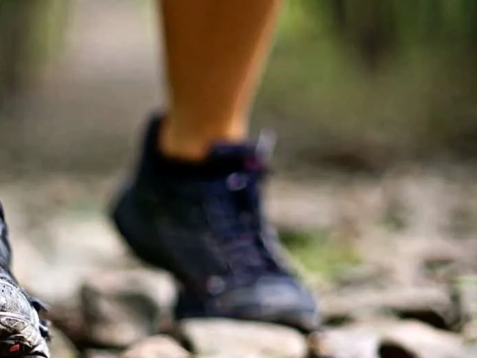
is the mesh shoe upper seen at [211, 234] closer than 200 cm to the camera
yes
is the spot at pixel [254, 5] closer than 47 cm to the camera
no
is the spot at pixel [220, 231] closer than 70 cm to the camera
no
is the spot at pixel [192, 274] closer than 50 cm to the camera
no
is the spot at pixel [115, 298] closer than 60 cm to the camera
no
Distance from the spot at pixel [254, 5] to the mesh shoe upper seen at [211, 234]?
Around 0.177 m, point to point.
